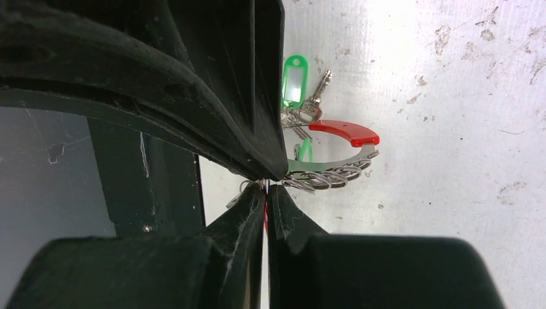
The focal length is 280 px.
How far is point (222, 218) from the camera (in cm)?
9.3
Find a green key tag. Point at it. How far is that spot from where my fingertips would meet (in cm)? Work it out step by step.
Where the fingertips would meet: at (265, 188), depth ≈ 14.9 cm
Green key tag: at (296, 67), depth ≈ 25.6 cm
Ahead = object depth - fingertip depth = 25.6 - 14.9 = 10.7 cm
Right of the fingertips ≈ 2.6 cm
Down from the fingertips ≈ -9.7 cm
Distance = sqrt(ahead^2 + right^2 + down^2) = sqrt(10.7^2 + 2.6^2 + (-9.7)^2) = 14.7 cm
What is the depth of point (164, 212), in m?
0.342
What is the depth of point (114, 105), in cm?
7.8
